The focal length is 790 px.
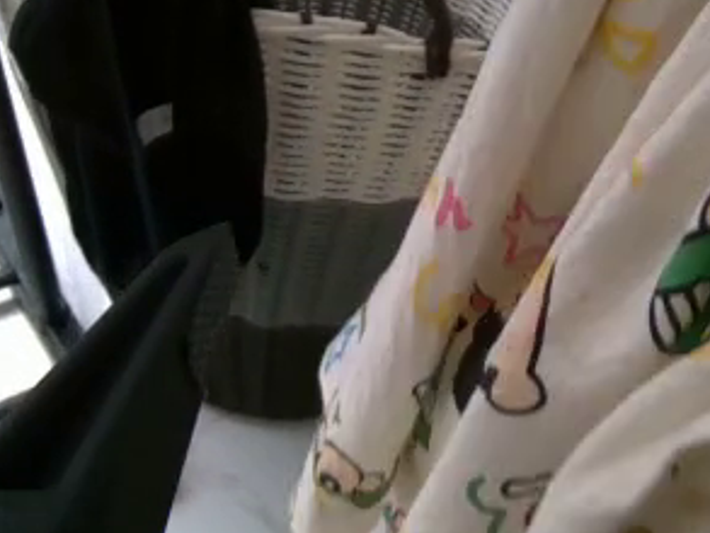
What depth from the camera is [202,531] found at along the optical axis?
747 millimetres

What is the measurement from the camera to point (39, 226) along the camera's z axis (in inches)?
28.23

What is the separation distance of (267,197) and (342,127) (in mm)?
78

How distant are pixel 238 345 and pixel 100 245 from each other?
222 millimetres

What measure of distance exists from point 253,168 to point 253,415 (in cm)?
39.9

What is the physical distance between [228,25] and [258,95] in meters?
0.043

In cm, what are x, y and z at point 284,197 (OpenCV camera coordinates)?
(-4.8, -4.8, 56.4)

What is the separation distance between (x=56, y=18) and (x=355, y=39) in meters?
0.158

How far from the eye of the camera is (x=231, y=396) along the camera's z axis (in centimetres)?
79.7

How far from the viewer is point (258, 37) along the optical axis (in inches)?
17.87

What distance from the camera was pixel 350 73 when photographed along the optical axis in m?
0.490

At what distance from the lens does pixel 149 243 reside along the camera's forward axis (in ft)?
1.593

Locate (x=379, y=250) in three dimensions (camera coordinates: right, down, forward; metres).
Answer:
(0.020, -0.012, 0.631)

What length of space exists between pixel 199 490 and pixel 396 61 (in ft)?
1.545

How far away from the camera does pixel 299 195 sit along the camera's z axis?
0.567 m

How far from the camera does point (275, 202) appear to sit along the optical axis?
1.864ft

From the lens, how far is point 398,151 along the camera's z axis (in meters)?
0.548

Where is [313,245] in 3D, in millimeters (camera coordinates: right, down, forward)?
(-30, -15, 613)
